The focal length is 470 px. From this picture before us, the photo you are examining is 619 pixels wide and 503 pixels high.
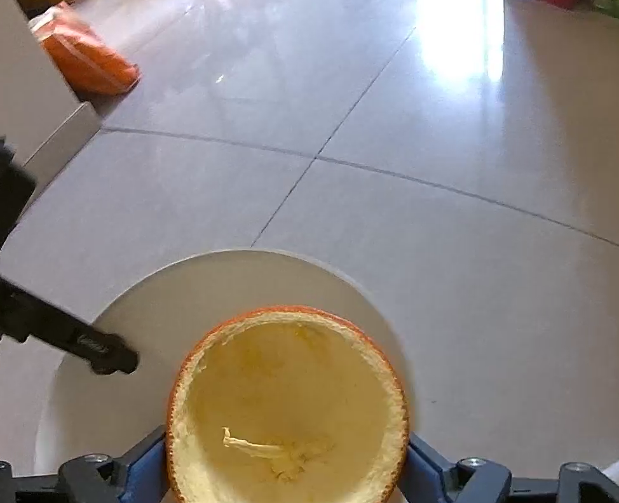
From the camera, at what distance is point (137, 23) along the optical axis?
1.315m

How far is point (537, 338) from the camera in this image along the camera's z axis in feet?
1.587

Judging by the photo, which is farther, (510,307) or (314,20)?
(314,20)

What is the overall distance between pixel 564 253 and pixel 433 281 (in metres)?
0.180

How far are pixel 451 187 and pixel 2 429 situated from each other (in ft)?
2.477

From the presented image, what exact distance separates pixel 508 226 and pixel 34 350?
719mm

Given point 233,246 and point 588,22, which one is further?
point 588,22

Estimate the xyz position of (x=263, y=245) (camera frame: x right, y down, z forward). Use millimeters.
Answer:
(-62, -9, 639)

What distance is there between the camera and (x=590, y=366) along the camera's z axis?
44.8 centimetres

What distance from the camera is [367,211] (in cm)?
64.1

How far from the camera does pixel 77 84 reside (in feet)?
2.927

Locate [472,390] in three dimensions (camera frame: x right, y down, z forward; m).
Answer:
(0.177, 0.145, 0.469)

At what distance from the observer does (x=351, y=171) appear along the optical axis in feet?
2.270

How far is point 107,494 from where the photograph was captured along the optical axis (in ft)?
0.237

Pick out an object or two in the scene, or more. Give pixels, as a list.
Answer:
- hollow orange peel (288, 433)
- white bin (123, 411)

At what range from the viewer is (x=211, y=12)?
1.205 m

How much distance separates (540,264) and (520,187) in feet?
0.429

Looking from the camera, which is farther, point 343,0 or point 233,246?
point 343,0
